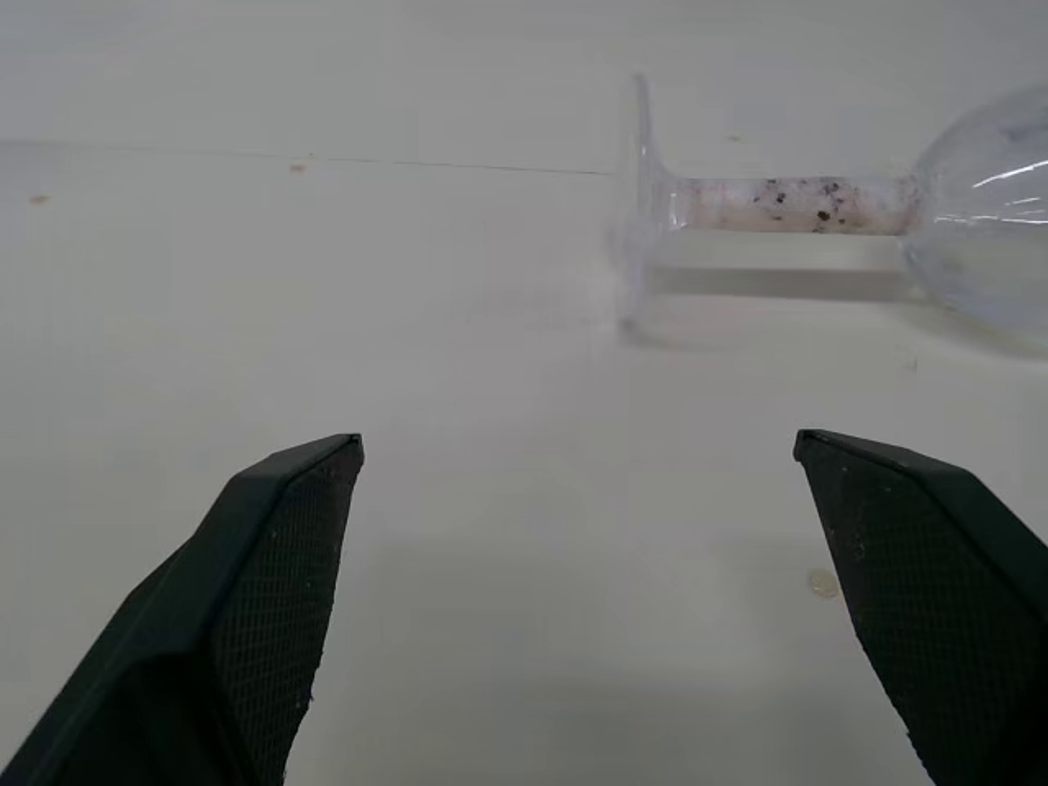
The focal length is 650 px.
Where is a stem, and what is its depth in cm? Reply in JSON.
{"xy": [824, 205], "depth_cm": 18.8}
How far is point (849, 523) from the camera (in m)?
0.09
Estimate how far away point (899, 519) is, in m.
0.08
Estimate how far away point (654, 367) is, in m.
0.19
